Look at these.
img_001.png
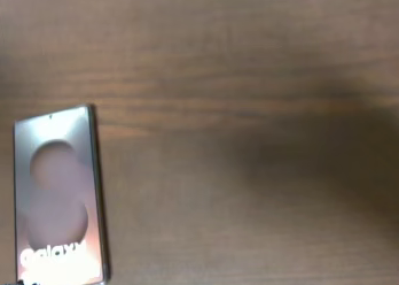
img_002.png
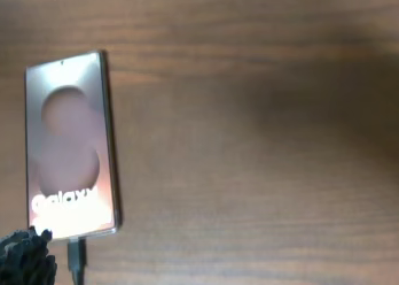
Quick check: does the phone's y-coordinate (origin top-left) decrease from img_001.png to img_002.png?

Yes.

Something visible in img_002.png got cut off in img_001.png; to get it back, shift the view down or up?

Down.

